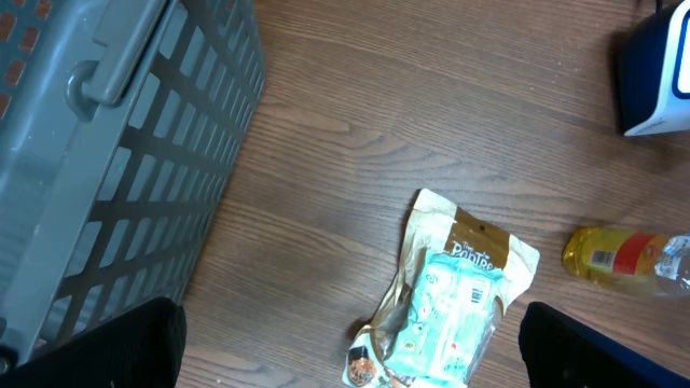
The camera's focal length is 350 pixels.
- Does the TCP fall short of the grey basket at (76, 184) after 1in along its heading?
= yes
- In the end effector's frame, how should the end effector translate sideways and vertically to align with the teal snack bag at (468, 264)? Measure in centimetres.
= right: 12.2 and down: 14.4
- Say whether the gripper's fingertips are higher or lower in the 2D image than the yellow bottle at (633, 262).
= lower
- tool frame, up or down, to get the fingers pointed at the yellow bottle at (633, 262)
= down
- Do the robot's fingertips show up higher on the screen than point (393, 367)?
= yes
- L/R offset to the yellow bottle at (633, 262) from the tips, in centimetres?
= right: 25.6
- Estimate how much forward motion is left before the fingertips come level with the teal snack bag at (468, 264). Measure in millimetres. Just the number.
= 212
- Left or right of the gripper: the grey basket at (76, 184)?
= left
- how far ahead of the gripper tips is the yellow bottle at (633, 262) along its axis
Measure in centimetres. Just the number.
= 18.1
